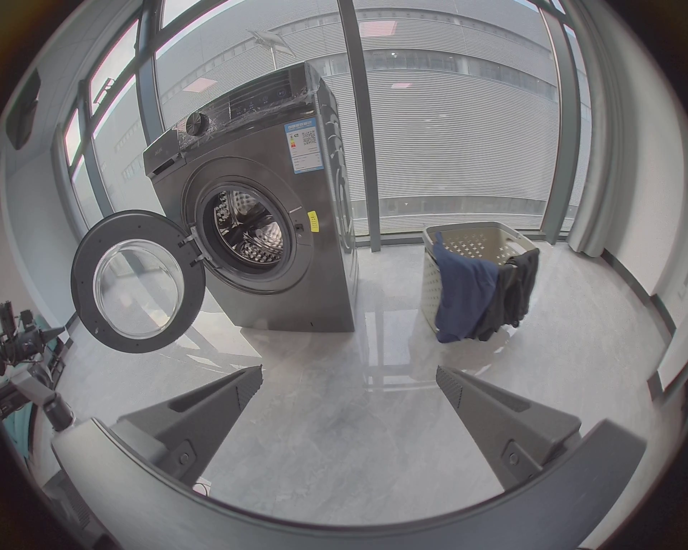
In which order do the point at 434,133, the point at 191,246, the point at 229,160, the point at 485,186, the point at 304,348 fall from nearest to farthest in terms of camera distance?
the point at 229,160
the point at 191,246
the point at 304,348
the point at 434,133
the point at 485,186

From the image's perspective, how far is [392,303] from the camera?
32.98 inches

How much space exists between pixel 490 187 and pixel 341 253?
4.096 ft

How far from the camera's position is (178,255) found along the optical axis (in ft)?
1.532

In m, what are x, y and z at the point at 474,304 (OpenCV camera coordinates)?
(0.350, 0.080, 0.436)

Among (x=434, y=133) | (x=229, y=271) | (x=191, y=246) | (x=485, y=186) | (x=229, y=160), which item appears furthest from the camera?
(x=485, y=186)

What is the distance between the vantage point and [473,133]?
813mm

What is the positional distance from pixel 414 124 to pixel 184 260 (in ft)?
4.220

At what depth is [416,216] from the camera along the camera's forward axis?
120.3cm

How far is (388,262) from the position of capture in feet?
3.599

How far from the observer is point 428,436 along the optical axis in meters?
0.396

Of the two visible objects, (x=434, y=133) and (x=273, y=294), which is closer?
(x=273, y=294)

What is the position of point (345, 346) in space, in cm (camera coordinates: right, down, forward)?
(0.5, 27.8, 69.2)

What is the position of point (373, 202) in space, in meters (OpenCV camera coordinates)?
(0.163, -0.412, 1.009)

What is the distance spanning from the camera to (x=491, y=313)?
0.470 m

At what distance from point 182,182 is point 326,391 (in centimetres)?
78.9

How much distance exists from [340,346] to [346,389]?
17.2cm

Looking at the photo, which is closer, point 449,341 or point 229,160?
point 229,160

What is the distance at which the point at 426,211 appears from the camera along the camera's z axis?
1174 millimetres

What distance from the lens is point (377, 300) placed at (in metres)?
0.863

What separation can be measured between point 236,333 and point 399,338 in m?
0.747

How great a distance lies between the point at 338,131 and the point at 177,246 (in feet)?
2.097
